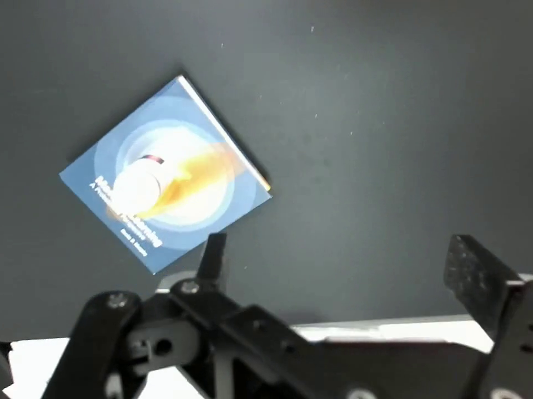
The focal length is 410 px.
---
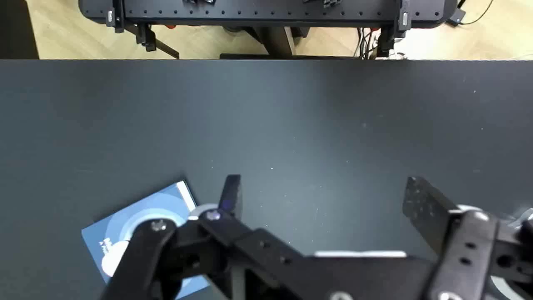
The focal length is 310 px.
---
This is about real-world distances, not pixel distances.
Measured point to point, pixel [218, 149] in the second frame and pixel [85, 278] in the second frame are 426 mm apart.
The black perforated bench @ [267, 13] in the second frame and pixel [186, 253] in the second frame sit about 546 mm from each other.
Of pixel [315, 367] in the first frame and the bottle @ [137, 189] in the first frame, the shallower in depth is pixel [315, 367] in the first frame.
